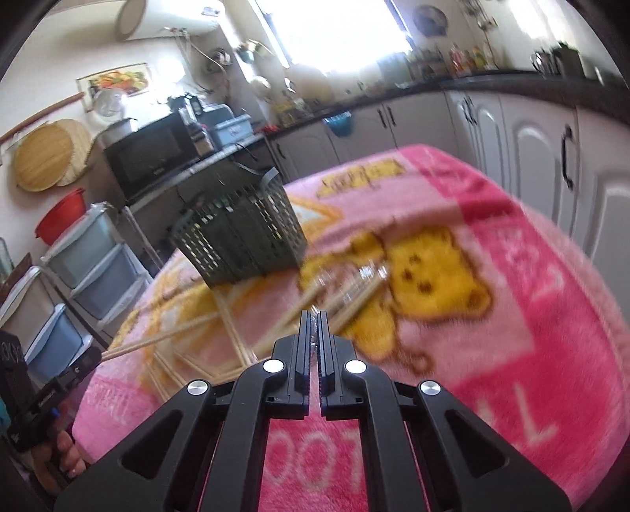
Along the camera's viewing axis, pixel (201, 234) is 32 cm out.
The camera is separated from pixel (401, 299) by 21 cm.
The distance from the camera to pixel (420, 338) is 17 cm.
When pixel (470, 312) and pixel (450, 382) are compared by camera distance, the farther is pixel (470, 312).
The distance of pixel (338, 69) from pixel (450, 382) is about 225 cm.
